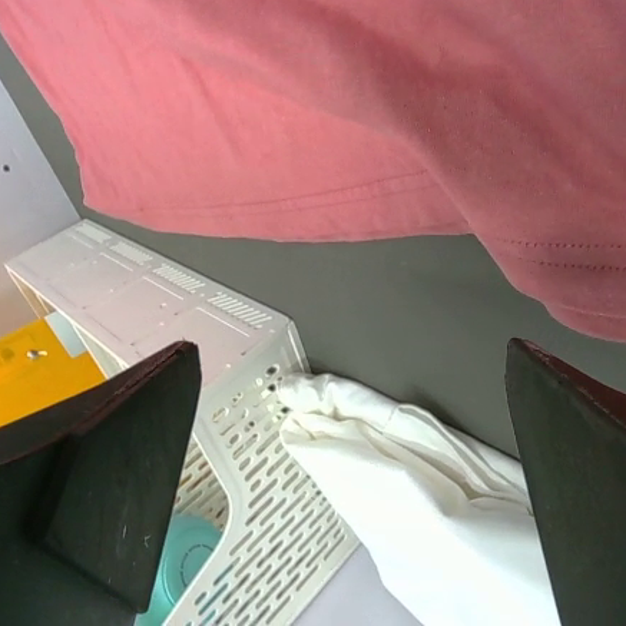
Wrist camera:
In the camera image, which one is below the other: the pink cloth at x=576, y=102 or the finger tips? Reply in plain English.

The finger tips appear below the pink cloth at x=576, y=102 in the camera image.

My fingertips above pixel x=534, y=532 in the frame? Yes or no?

Yes.

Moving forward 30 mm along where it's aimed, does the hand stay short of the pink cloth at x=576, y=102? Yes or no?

Yes

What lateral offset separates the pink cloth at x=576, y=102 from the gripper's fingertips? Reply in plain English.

Compared with the fingertips, the pink cloth at x=576, y=102 sits off to the side by 6.0 cm to the right.

